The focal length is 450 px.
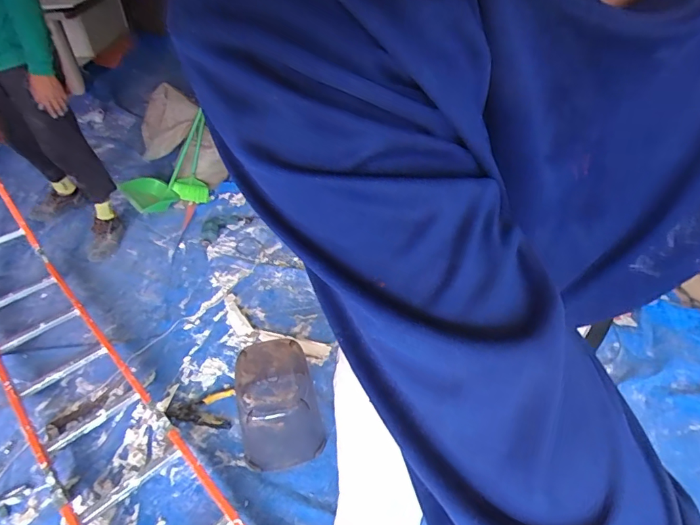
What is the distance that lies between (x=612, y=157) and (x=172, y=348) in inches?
70.79

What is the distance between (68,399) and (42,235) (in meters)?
1.189

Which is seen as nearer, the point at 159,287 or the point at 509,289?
the point at 509,289

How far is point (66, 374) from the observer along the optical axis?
1.641 m

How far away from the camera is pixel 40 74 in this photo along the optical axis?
6.451 feet

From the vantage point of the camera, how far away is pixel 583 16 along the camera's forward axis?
0.194 metres

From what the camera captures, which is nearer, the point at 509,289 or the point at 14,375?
the point at 509,289

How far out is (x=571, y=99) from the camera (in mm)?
232

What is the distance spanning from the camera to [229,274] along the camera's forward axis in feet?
7.038

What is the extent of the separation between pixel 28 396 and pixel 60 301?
0.645m

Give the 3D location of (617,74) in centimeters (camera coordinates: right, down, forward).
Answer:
(13.2, -9.3, 22.1)

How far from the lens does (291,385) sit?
4.946 feet

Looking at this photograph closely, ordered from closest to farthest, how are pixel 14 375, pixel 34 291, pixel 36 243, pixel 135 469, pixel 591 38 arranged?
1. pixel 591 38
2. pixel 135 469
3. pixel 14 375
4. pixel 34 291
5. pixel 36 243

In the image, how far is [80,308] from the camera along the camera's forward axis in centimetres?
179.6

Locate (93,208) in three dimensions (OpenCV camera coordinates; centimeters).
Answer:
(-136.3, -28.9, 238.5)

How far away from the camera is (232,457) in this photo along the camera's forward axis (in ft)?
4.598

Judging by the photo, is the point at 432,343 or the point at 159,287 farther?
the point at 159,287

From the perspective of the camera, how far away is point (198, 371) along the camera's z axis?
1679 millimetres

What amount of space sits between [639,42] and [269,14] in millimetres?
165

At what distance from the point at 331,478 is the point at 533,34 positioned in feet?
4.484

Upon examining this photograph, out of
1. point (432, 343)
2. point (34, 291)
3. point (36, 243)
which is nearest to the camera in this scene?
point (432, 343)

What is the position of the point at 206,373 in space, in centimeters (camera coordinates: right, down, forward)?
(-53.1, 41.3, 166.8)

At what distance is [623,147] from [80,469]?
1.668 metres
